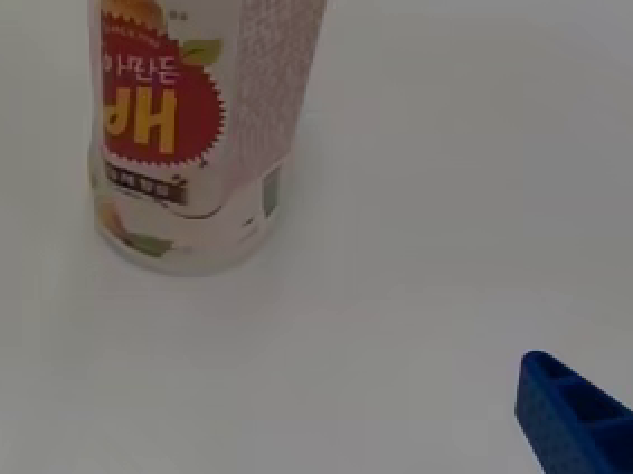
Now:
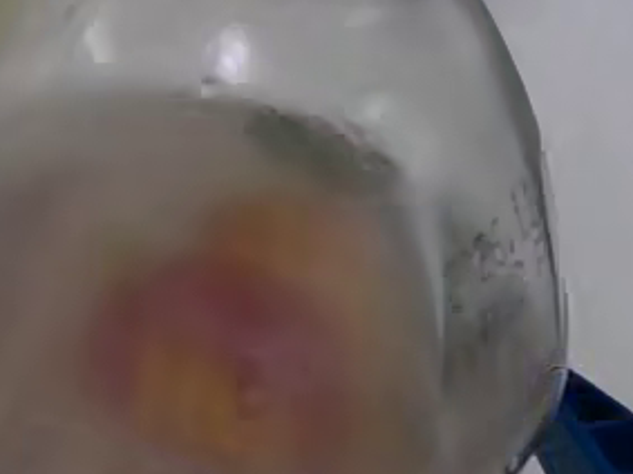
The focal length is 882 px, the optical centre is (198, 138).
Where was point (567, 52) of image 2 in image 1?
out of view
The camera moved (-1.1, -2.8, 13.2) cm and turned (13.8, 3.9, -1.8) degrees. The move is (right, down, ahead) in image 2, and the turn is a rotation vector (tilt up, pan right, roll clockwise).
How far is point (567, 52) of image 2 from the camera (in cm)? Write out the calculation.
Same point in image 1: out of view, so can't triangulate
Estimated depth ≈ 42.8 cm
